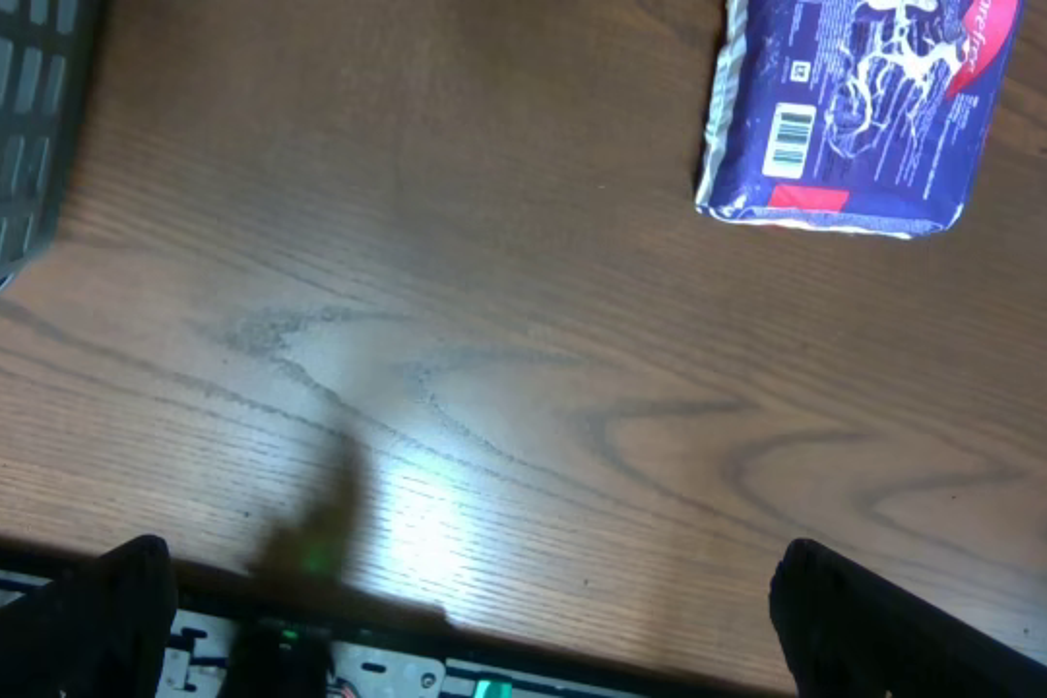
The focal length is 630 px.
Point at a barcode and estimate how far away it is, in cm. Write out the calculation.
Location: (795, 115)
Edges: (782, 177), (797, 105)
Size in pixels = sqrt((797 - 782)**2 + (177 - 105)**2) = 74 px
True size ~ 3.3 cm
Distance = focal length * true size / size in pixels = 630 * 3.3 / 74 = 28.1 cm
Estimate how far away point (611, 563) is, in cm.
41.1
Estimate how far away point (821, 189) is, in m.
0.298
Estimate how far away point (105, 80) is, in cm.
31.9
